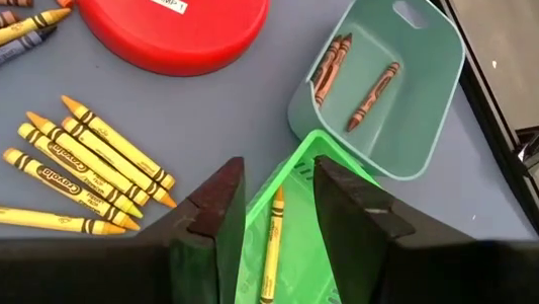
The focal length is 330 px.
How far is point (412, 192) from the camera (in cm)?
29.7
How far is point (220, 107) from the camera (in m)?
0.25
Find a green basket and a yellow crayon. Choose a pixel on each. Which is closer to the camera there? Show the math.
Green basket: pixel (304, 275), depth ≈ 24.4 cm
Yellow crayon: pixel (30, 133), depth ≈ 20.0 cm
Compare the depths: 20.0 < 24.4
Closer: yellow crayon
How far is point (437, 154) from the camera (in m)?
0.32
